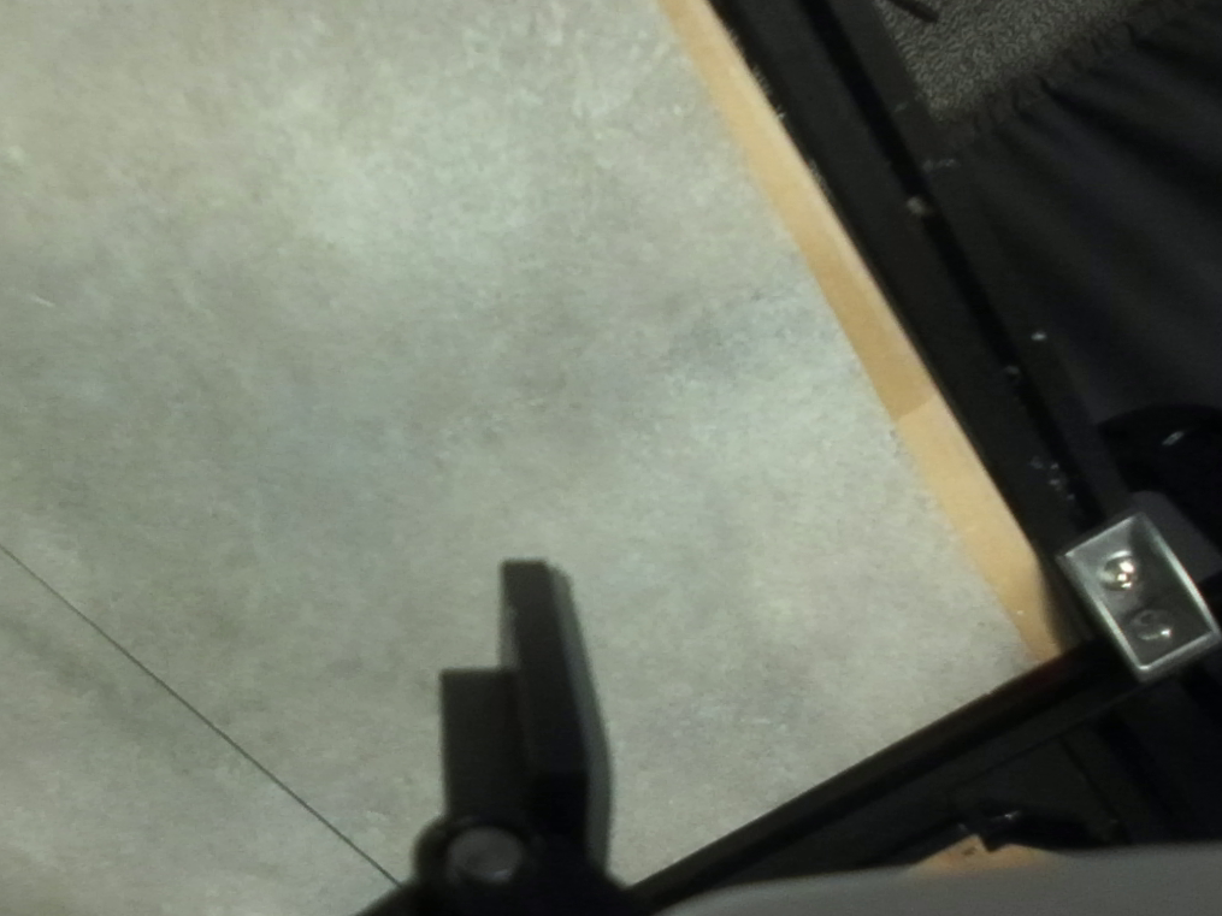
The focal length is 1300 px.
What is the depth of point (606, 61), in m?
0.221
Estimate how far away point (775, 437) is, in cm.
26.4
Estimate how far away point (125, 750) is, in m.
0.303
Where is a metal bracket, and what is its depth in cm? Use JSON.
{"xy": [1137, 590], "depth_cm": 28.2}
